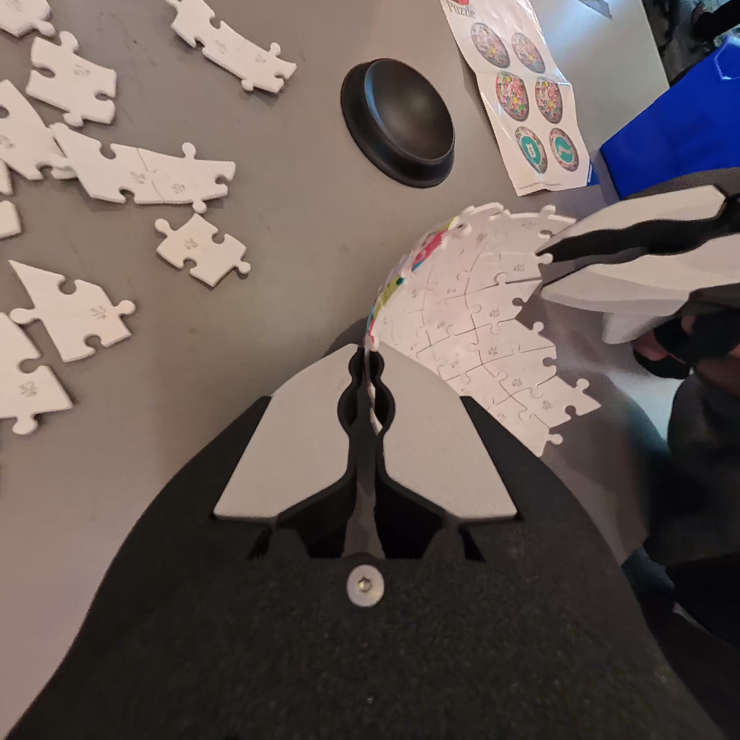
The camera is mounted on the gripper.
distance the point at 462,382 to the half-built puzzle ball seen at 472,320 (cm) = 3.8
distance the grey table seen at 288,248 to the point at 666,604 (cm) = 41.0
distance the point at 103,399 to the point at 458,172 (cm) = 26.5
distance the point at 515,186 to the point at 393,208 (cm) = 13.5
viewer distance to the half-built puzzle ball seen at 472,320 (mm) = 185
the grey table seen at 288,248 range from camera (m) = 0.168
